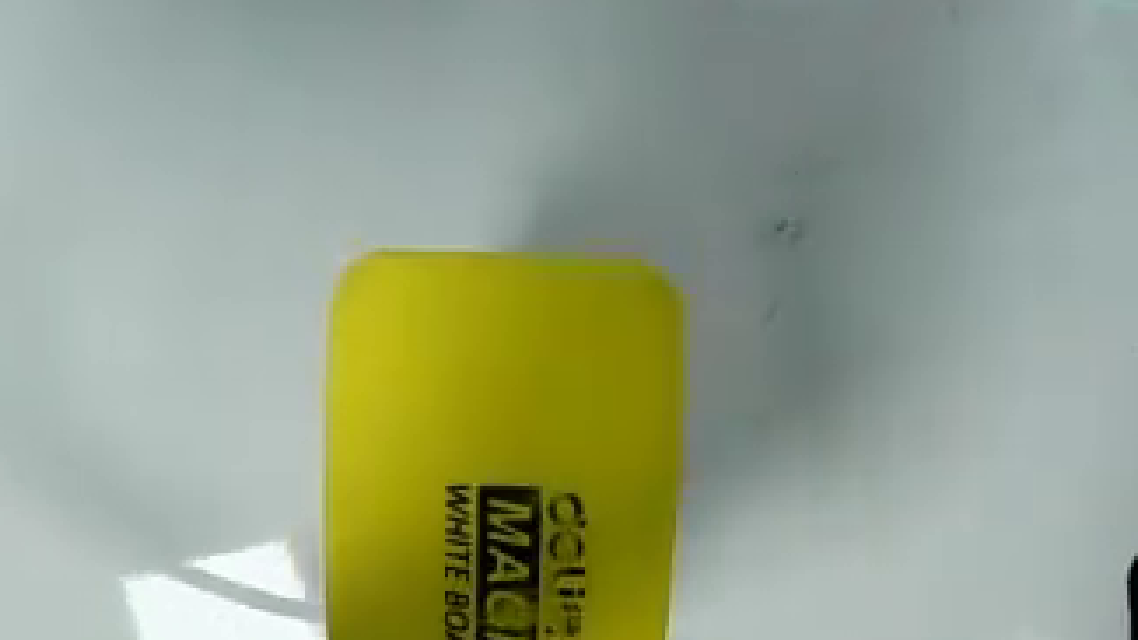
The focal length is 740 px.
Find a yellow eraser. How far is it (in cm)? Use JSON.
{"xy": [498, 389], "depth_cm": 9.1}
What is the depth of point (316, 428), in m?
0.20
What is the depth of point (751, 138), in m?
0.21
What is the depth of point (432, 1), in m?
0.21
